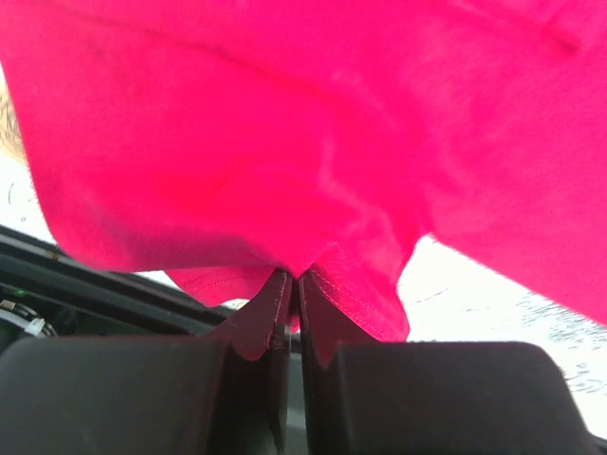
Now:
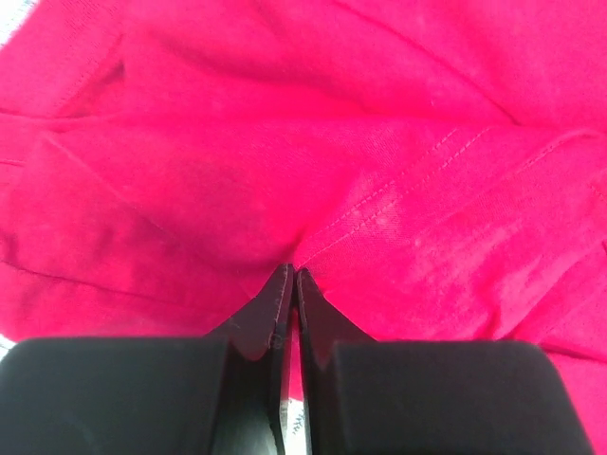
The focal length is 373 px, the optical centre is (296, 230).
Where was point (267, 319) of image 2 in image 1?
on the gripper
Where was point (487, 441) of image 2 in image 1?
on the gripper
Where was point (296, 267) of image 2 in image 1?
moved
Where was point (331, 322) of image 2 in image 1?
on the gripper
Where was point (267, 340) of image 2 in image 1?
on the gripper
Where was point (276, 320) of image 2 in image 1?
on the gripper
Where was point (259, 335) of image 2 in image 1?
on the gripper
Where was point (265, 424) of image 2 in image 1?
on the gripper
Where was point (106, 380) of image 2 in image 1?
on the gripper
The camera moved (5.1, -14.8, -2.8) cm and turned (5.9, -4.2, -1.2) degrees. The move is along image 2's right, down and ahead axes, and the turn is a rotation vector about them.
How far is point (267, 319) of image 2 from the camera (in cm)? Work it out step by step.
In image 1: it moves with the camera, so can't triangulate
Depth by eye ≈ 9.0 cm
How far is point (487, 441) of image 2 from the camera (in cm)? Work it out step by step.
In image 1: it moves with the camera, so can't triangulate
Depth by eye ≈ 2.9 cm
